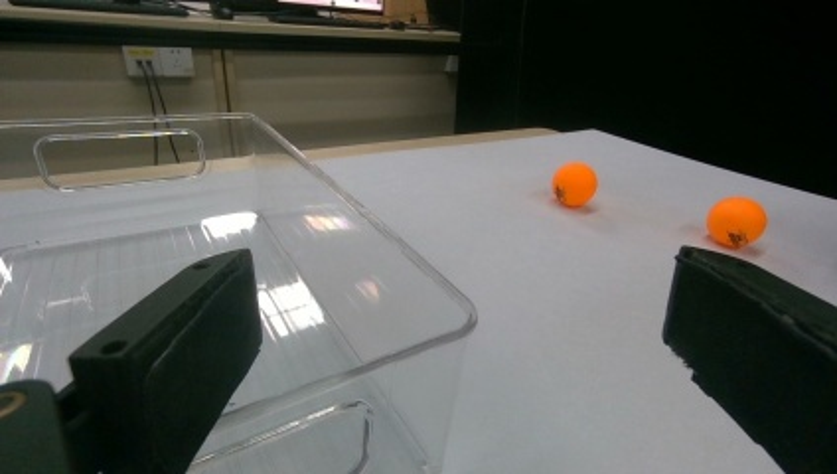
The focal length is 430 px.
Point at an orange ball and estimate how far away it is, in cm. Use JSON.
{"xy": [737, 218], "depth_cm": 33.2}
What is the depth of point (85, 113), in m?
1.233
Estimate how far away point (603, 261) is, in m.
0.312
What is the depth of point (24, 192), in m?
0.256
